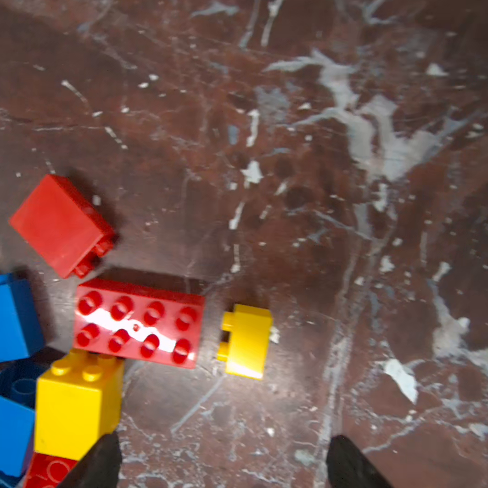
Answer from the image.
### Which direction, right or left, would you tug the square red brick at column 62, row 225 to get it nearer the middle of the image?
right

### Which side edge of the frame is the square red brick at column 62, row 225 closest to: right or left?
left

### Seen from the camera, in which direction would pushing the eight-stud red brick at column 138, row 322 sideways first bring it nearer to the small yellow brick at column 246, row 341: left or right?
right

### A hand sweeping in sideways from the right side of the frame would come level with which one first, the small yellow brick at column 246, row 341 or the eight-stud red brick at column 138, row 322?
the small yellow brick

